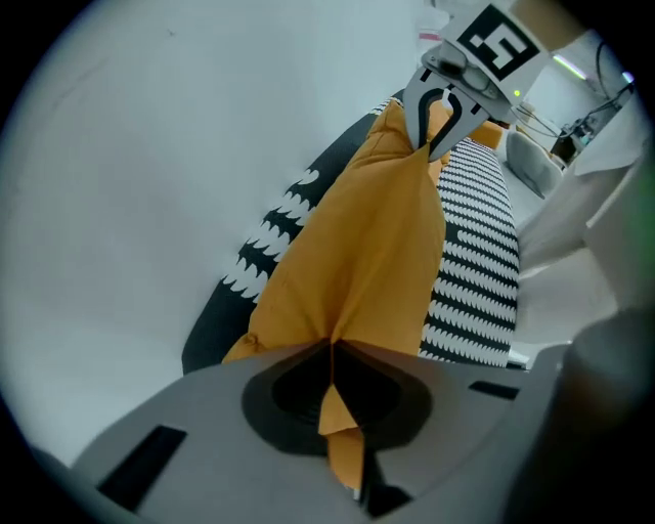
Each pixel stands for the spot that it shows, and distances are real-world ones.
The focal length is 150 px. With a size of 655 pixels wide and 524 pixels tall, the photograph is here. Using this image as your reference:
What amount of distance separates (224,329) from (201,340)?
4.7 cm

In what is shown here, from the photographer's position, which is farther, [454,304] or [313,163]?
[454,304]

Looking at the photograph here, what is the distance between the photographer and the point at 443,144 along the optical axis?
0.433 feet

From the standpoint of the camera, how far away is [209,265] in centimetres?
18.8

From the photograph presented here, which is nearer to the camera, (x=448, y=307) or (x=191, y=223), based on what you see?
(x=191, y=223)

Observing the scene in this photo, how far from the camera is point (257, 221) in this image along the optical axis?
23.4 centimetres

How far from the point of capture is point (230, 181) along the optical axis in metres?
0.174

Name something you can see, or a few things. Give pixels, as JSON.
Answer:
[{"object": "bright light strip", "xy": [568, 68]}]

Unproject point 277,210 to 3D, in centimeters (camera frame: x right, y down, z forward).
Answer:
(-8.7, -8.7, 24.3)

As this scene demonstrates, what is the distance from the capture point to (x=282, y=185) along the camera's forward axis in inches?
9.91

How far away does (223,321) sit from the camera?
196 millimetres

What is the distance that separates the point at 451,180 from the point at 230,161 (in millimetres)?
810

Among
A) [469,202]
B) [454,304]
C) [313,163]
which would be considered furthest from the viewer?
[469,202]

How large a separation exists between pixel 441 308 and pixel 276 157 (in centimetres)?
50.9

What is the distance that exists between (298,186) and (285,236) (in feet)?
0.326

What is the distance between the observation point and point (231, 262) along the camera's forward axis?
0.215 meters

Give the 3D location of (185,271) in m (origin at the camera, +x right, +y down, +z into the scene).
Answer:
(-0.188, 0.012, 0.159)

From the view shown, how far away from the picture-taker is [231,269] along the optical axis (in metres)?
0.213
